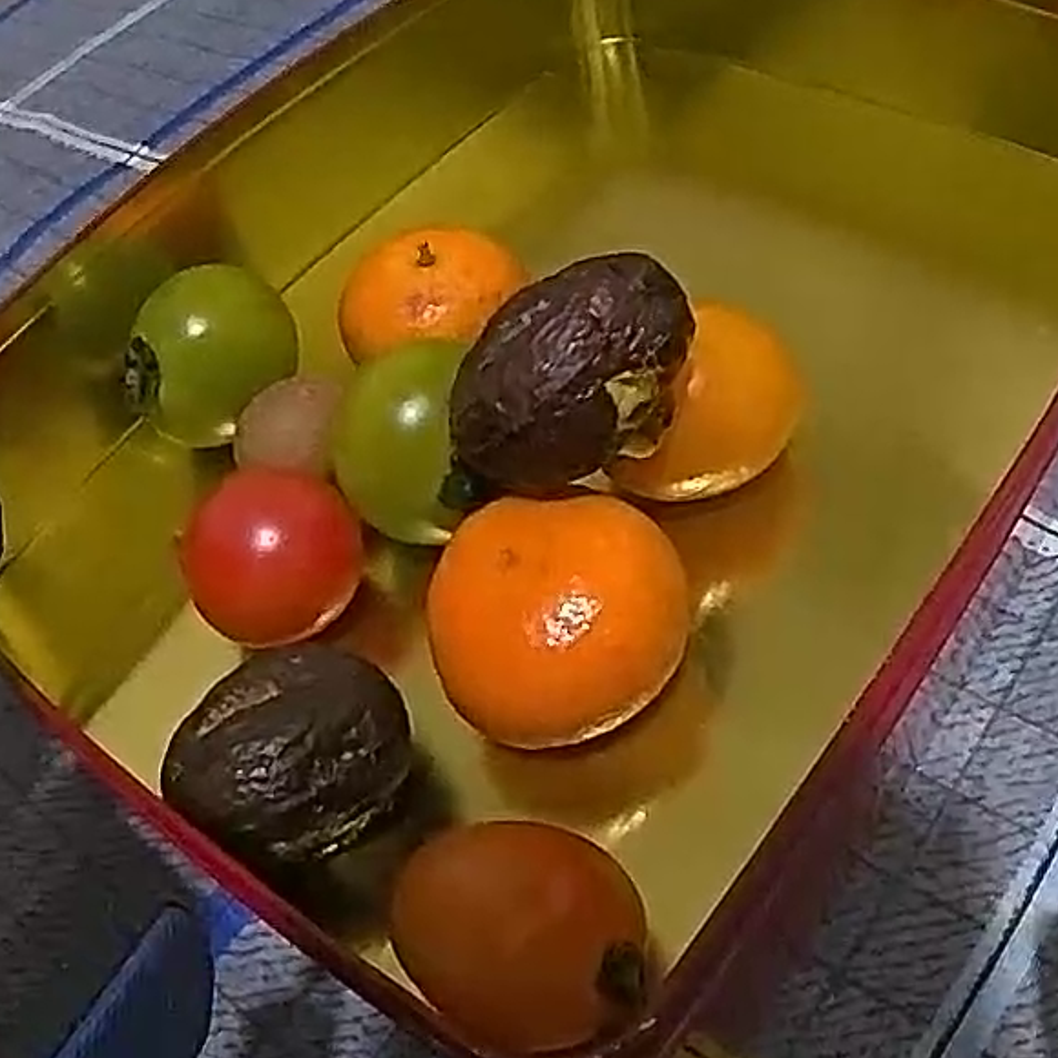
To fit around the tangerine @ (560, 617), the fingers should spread 3.9 centimeters.
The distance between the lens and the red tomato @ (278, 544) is 17.5 centimeters.
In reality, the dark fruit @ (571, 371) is 3.9 centimeters wide.
